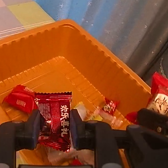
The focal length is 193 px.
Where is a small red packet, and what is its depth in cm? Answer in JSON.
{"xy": [20, 101], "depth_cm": 26.9}
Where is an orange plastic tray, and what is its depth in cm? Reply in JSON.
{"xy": [61, 38], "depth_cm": 36.1}
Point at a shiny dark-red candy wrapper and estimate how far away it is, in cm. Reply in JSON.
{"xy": [56, 120], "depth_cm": 15.1}
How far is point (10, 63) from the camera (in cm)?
30.8
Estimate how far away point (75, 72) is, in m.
0.362
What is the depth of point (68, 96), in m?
0.162
